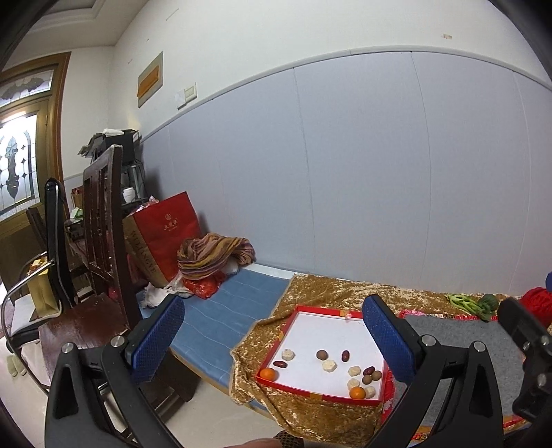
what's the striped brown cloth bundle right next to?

a big red bag

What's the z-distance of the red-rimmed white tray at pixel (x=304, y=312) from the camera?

60.6 centimetres

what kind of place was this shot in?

Indoors in a home-like room, with a low platform against a white and pale grey wall.

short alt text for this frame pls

Gripper view of small food items by a wall

